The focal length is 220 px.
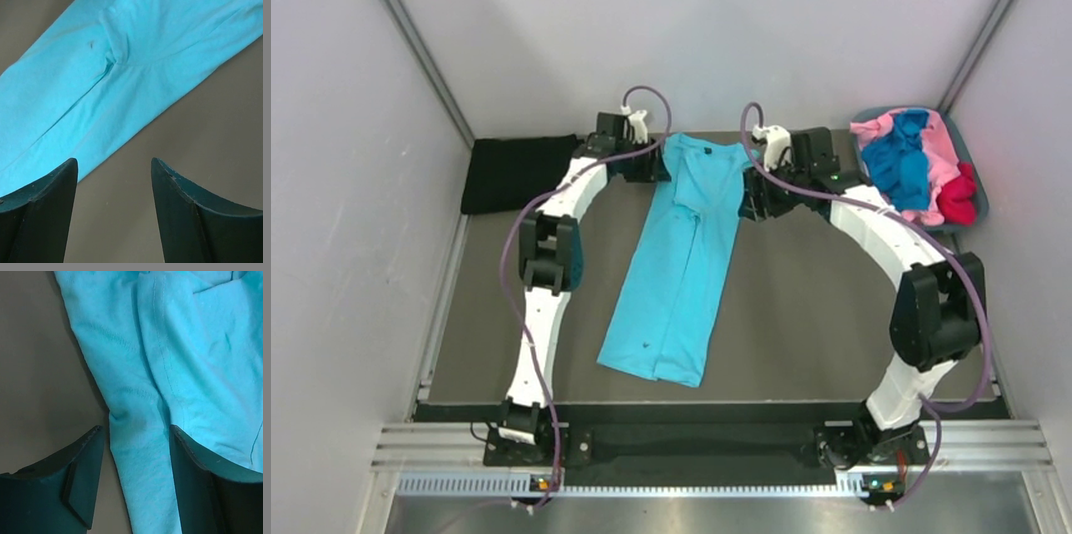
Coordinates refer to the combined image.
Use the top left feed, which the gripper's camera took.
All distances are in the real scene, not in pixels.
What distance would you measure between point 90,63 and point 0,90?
16.0cm

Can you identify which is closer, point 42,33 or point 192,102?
point 192,102

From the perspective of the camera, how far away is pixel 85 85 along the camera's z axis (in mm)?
313

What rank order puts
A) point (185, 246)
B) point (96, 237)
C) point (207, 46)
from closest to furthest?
point (185, 246) < point (207, 46) < point (96, 237)

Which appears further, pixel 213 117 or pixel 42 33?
pixel 42 33

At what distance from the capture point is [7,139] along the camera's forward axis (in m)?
0.334

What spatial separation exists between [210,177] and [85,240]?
0.201 meters

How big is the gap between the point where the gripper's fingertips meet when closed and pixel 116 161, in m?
0.158

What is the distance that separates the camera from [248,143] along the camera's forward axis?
276 millimetres

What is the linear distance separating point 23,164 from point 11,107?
3.67 inches

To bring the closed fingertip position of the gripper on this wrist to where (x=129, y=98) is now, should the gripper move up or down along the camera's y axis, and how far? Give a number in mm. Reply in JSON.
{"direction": "up", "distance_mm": 67}

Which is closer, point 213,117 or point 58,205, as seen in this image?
point 58,205

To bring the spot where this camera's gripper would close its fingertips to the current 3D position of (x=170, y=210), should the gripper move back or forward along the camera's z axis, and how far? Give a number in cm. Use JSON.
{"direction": "back", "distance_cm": 5.0}

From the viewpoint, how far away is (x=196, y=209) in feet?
0.227

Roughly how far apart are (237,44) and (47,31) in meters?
0.272

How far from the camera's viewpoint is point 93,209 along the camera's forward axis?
0.310 metres

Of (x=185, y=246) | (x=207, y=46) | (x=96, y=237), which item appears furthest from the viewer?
(x=96, y=237)

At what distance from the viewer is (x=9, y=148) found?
1.092 ft

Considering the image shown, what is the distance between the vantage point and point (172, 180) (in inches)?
4.00

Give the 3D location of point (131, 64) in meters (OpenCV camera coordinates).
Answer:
(0.000, -0.092, 0.299)

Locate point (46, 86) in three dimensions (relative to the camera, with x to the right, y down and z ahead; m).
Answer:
(-0.132, -0.070, 0.325)

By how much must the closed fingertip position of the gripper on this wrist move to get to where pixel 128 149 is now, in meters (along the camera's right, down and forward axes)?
(0.008, 0.004, 0.154)

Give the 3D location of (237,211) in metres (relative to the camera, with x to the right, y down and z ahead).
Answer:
(0.031, 0.024, 0.065)

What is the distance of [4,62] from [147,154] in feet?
0.907

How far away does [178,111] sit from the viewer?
0.291 metres

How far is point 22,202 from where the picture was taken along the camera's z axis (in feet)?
0.236

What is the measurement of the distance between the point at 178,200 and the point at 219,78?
23.8cm
